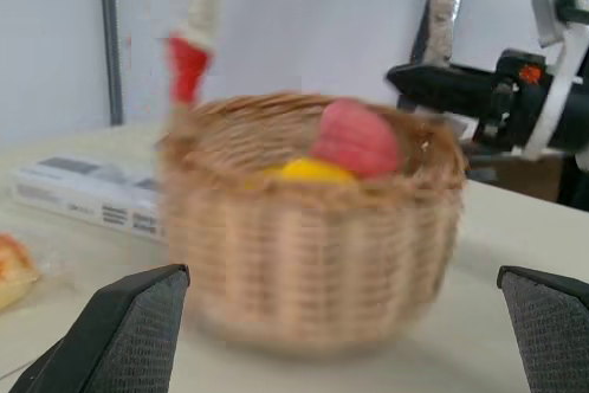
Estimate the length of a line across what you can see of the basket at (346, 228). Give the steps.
Actual span ≈ 17.6 cm
Edge pixels: (162, 208), (456, 241)
Span in pixels = sqrt((456 - 162)^2 + (241 - 208)^2) = 296 px
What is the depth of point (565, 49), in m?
0.267
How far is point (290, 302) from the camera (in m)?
0.261
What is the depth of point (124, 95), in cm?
91.7
